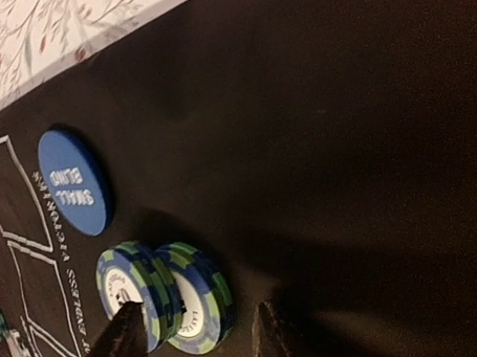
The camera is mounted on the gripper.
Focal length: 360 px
Input: What distance is the blue round button disc at x=76, y=181 from the camera at in centimetres? Reply in plain English.
Output: The image puts the blue round button disc at x=76, y=181 at a depth of 13.8 cm.
Input: distance left right from fingers to the blue round button disc at x=76, y=181 in centimetres? Reply in plain English.
Output: Lining my fingers up with the blue round button disc at x=76, y=181 takes a sideways move of 5.0 cm left.
